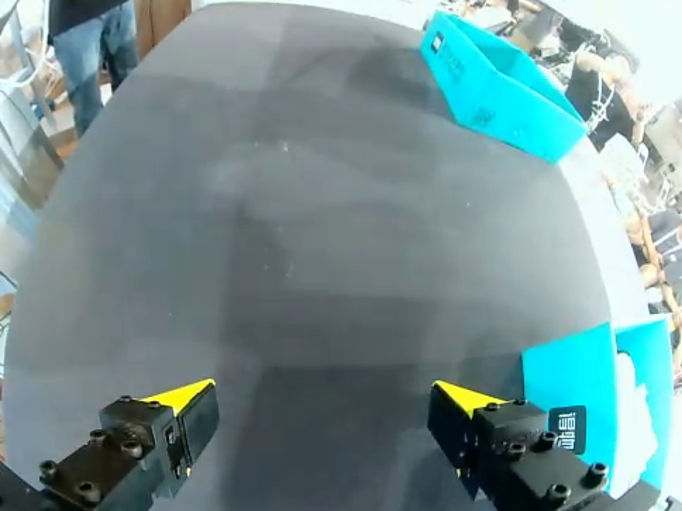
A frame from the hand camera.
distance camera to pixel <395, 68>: 0.550 m
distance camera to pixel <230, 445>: 0.207 m
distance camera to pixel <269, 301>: 0.274 m
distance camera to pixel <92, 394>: 0.186 m
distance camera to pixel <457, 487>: 0.226 m
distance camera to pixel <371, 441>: 0.236 m
